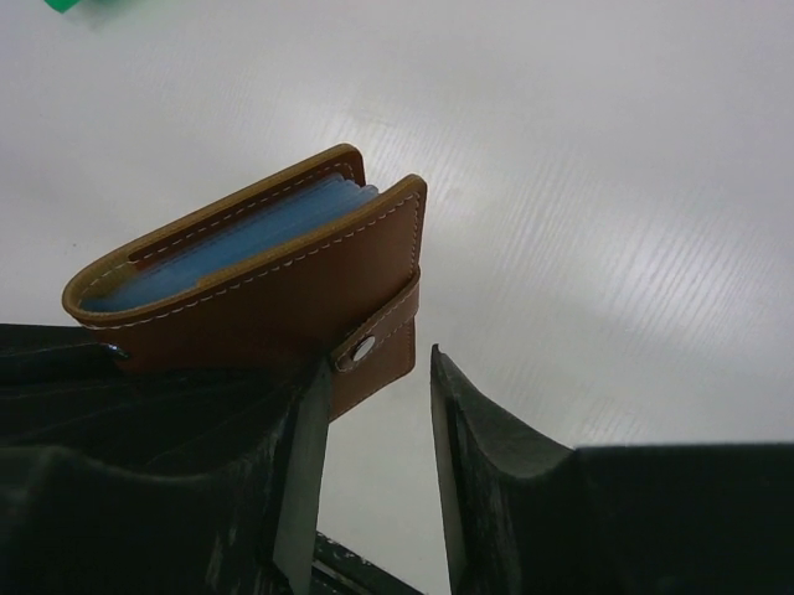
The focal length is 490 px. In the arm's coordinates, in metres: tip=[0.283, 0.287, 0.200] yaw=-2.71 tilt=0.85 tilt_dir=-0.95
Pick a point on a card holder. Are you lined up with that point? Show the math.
Card holder: at (293, 272)
Spot straight below the gripper: (398, 352)
Error right in the image ≈ -0.008 m
Error up in the image ≈ 0.028 m
Image right, in the arm's axes = (cos(yaw), sin(yaw)) = (cos(-2.71), sin(-2.71)) = (-0.908, -0.418)
Image up, in the arm's axes = (-sin(yaw), cos(yaw)) = (0.418, -0.908)
Move = error right × image right + error up × image up = -0.008 × (-0.908, -0.418) + 0.028 × (0.418, -0.908) = (0.019, -0.022) m
Target = tip + move = (0.283, 0.287) + (0.019, -0.022) = (0.302, 0.265) m
Length of the move = √(0.019² + (-0.022)²) = 0.029 m
Lined up (within 0.02 m)? 0.029 ≥ 0.02, so no
